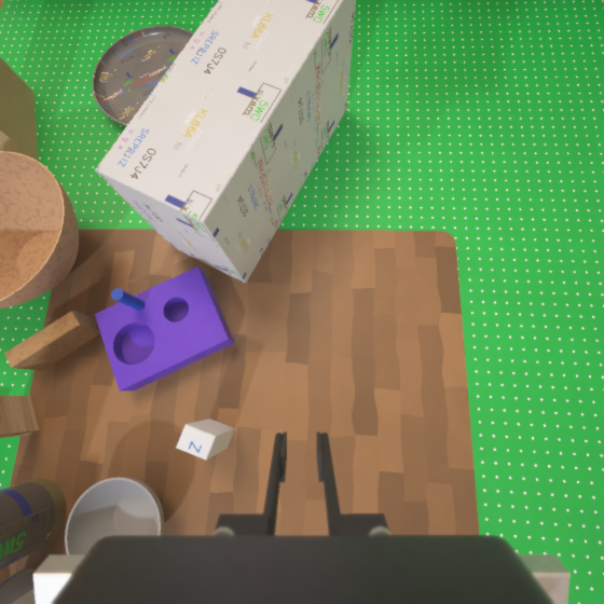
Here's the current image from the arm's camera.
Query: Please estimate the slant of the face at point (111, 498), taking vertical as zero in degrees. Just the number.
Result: 43
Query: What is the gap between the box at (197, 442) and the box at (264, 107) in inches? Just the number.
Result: 6
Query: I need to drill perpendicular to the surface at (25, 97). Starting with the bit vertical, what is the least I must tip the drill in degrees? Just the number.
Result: 90
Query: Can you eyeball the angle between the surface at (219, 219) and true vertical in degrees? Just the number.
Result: 0
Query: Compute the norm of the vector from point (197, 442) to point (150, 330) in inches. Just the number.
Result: 6
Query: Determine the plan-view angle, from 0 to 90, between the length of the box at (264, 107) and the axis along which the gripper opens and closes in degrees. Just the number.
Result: 62
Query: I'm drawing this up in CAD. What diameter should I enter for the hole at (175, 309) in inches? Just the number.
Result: 1
